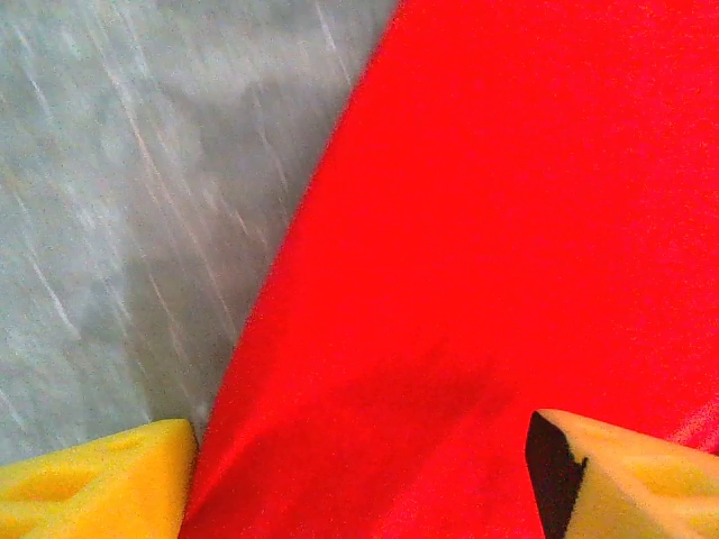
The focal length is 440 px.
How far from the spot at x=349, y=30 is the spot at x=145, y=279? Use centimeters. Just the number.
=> 6
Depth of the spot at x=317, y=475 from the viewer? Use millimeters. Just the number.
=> 91
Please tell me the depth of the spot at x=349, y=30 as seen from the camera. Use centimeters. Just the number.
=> 8
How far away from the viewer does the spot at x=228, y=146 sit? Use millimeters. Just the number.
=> 78
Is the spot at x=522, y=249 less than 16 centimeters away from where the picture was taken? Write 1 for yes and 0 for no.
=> 1
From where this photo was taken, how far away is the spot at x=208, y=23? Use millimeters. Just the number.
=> 73
